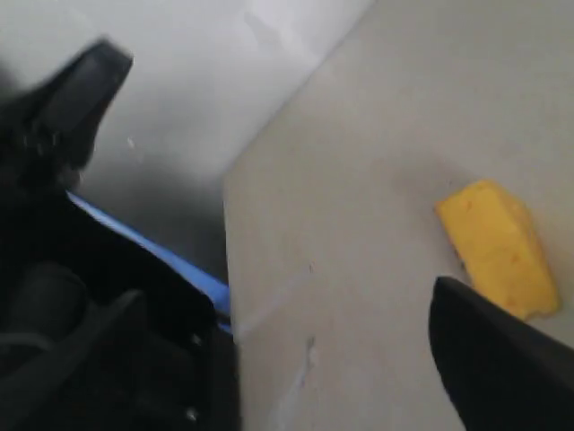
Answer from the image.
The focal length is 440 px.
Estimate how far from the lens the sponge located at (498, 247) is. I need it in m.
0.214
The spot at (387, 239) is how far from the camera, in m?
0.344
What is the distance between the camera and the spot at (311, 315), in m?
0.349
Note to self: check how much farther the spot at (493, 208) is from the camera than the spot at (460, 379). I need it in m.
0.128
